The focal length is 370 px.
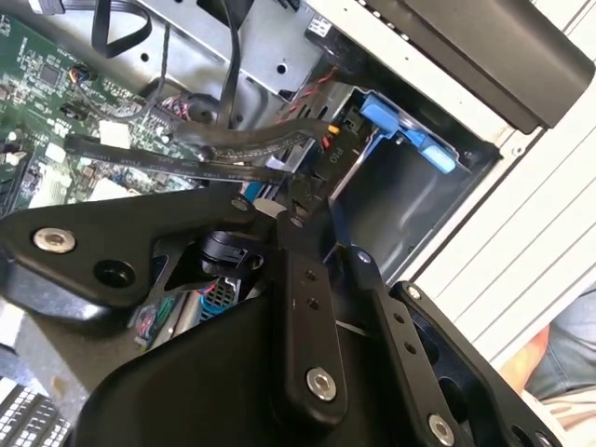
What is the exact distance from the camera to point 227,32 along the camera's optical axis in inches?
7.45

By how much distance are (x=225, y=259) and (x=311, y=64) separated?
0.446ft

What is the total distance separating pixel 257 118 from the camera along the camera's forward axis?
0.295 meters

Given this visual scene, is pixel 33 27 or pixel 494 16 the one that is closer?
pixel 494 16

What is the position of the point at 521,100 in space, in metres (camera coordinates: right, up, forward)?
(0.087, 0.047, 0.140)

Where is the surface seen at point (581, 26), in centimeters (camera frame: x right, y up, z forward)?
(22.5, 15.6, 29.0)

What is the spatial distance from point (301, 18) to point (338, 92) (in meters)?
0.050

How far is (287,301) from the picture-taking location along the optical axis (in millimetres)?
81

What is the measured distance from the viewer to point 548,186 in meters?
0.344

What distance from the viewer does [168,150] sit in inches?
11.40

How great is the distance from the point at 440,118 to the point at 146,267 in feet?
0.429

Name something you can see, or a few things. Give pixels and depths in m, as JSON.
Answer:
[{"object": "black plug", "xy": [328, 156], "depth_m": 0.157}]

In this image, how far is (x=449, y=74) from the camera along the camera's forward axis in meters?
0.138

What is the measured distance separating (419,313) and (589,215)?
359 mm

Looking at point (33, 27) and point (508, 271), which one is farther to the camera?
point (508, 271)

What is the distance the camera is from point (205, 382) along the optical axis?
0.206 ft

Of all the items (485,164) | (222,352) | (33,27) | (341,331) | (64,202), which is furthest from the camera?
(64,202)

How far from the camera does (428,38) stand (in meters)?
0.132
